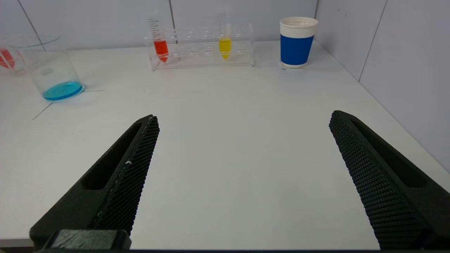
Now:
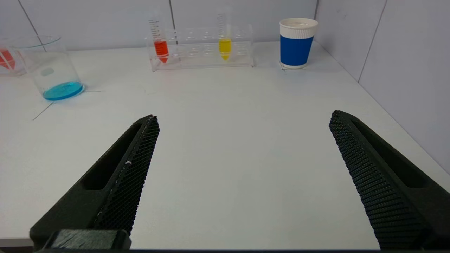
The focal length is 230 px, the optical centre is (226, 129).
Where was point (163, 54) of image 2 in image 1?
[163, 53]
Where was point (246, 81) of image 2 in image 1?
[246, 81]
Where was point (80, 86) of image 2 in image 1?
[79, 86]
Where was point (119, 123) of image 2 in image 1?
[118, 123]
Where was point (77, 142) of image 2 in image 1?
[76, 142]
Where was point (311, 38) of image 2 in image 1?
[312, 38]
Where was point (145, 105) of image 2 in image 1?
[144, 105]
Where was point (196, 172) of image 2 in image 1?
[196, 171]
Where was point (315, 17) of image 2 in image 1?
[315, 16]
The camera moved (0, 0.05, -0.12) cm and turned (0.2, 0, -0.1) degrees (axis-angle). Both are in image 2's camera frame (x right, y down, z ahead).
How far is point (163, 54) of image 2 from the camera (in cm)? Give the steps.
In image 1: (163, 53)
Lens distortion: small
Corrected for the turn = (163, 53) rotated by (-0.2, 0, 0.1) degrees = (163, 54)
Parallax in x = 163 - 163 = 0 px, too small to triangulate
Depth by eye ~ 52.1 cm
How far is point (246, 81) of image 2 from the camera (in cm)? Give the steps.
In image 1: (246, 81)
Lens distortion: small
Corrected for the turn = (246, 81) rotated by (-0.2, 0, 0.1) degrees = (246, 82)
Parallax in y = 82 - 81 = 1 px, too small to triangulate
Depth by eye ~ 46.7 cm
